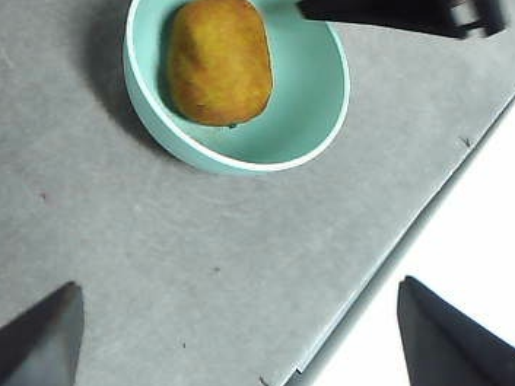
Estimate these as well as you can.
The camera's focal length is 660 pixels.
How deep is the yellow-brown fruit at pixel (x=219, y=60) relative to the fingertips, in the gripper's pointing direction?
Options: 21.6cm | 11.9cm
21.6cm
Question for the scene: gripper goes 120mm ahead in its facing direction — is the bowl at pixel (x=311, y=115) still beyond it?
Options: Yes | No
Yes
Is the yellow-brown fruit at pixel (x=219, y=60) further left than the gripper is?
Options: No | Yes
Yes
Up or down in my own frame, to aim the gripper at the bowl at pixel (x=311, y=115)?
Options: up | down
down
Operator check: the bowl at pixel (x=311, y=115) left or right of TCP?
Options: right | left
right
